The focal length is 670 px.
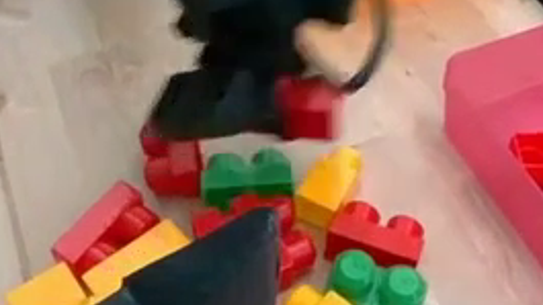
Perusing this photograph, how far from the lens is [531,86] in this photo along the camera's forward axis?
0.542 metres

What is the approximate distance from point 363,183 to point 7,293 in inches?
9.83

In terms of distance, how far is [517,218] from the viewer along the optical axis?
45.5cm

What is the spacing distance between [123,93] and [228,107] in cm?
24.1

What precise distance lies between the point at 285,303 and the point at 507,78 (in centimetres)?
25.9

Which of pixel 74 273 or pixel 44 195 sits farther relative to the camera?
pixel 44 195

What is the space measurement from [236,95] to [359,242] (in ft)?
0.479

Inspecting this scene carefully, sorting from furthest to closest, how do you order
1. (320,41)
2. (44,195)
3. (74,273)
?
(320,41), (44,195), (74,273)

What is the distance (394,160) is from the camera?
1.669ft

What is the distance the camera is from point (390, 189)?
49.4cm

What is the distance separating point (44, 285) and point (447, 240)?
0.863ft

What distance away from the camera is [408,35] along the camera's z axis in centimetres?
59.0

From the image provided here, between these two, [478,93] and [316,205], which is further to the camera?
[478,93]

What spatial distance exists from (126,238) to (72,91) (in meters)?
0.164

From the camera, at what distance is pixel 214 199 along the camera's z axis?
1.534ft

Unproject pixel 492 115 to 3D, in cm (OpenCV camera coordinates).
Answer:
(18.3, -3.0, 52.7)

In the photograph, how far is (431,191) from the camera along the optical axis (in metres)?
0.490

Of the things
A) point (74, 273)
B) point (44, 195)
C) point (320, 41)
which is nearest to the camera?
point (74, 273)

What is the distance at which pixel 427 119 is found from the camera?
53.1 cm

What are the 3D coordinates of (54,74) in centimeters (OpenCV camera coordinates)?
(-17.5, -6.5, 57.7)

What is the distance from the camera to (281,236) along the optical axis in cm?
44.2

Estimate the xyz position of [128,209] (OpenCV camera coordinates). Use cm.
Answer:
(-9.2, 3.7, 46.1)
